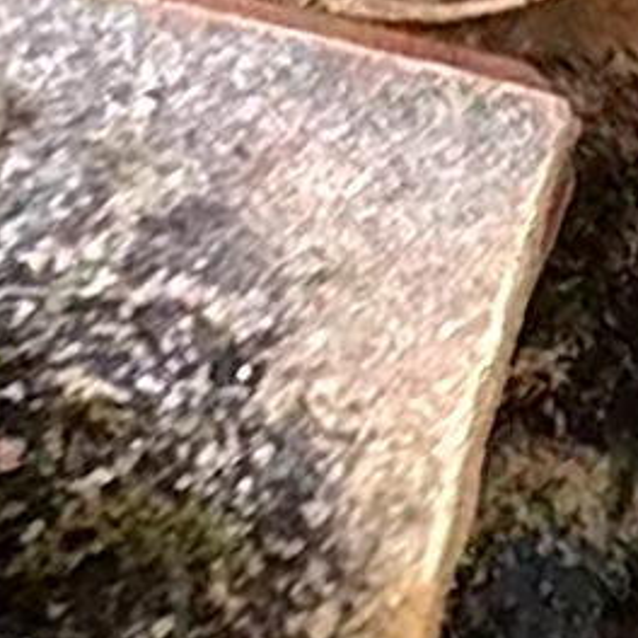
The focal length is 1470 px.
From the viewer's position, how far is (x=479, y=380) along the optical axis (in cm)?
42.7

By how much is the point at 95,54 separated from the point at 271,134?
6.6 cm

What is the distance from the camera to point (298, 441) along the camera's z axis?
425 mm

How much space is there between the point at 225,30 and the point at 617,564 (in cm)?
29.7

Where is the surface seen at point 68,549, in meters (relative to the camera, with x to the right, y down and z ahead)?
(-0.068, 0.063, 0.418)

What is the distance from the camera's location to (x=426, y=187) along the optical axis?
1.491ft

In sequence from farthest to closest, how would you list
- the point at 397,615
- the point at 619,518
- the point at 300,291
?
the point at 619,518 → the point at 300,291 → the point at 397,615

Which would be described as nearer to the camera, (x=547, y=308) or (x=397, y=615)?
(x=397, y=615)

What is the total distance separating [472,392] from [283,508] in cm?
6.3

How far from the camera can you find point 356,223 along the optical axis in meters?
0.453

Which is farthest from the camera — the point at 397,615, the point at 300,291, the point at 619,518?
the point at 619,518

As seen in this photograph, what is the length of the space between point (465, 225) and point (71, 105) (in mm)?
135

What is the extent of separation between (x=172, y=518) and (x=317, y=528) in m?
0.040

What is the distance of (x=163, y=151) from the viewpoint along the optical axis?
470 mm

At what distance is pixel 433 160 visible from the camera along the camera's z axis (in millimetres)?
458

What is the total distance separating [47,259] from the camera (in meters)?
0.457

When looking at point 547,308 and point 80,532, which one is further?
point 547,308

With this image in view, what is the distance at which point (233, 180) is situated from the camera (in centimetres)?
46.4

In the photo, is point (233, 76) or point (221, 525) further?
point (233, 76)

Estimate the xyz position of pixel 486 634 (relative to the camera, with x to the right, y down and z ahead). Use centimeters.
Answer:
(7.0, 13.0, 61.3)

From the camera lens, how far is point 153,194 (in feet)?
1.523

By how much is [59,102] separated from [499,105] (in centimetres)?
14.2

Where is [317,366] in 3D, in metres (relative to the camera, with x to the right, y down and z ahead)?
(0.000, 0.014, 0.435)
